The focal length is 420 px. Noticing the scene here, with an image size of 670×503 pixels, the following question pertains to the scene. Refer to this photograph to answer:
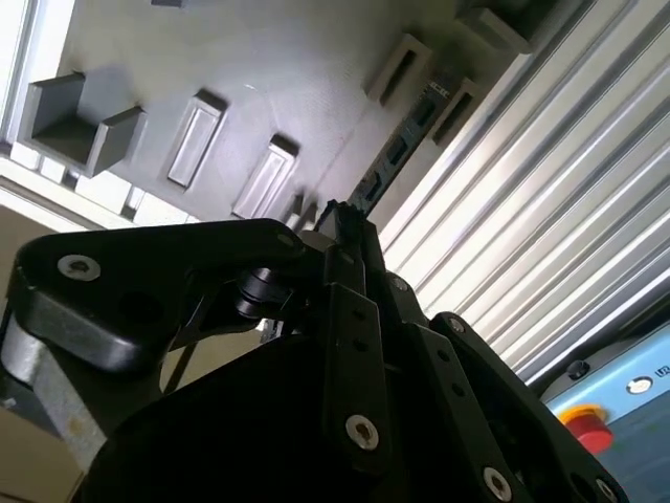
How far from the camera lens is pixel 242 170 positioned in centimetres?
25.0

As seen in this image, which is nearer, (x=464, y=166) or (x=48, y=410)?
(x=48, y=410)

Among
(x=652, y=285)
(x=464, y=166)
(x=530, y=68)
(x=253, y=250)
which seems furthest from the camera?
(x=652, y=285)

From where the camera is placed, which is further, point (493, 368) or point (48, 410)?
point (493, 368)

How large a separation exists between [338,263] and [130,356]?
0.059 meters

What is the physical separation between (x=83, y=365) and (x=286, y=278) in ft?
0.163

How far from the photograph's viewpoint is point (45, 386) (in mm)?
68

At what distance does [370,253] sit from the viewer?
13.3 centimetres

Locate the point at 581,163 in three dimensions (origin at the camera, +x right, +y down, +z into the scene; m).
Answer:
(0.153, -0.054, 0.254)

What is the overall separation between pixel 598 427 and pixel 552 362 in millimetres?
58

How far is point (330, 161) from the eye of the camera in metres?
0.248

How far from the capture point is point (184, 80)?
22.6cm

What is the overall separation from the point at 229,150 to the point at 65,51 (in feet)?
0.325

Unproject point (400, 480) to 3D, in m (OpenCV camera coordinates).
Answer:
(0.010, 0.036, 0.064)

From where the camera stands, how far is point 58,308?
0.211 feet

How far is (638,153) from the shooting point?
0.250m

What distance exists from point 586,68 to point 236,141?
0.201 meters

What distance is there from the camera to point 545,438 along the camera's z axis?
8.3 cm

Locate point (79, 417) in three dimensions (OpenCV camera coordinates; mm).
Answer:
(-39, 25, 62)

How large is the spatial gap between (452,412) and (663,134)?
0.263 metres

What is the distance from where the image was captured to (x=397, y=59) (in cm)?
20.3

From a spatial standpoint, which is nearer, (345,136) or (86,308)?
(86,308)

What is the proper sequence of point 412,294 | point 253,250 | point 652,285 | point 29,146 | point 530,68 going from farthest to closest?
point 652,285 → point 530,68 → point 29,146 → point 412,294 → point 253,250
